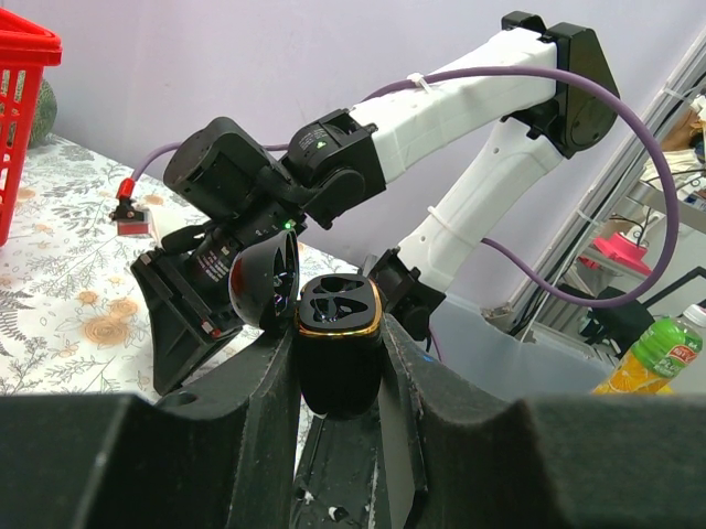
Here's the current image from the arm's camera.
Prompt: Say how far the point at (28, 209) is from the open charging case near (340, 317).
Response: roughly 24.2 inches

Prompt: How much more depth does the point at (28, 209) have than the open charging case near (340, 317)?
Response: Approximately 17.5 inches.

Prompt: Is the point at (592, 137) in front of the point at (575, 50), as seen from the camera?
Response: No.

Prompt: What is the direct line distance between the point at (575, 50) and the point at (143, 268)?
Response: Close to 16.0 inches.

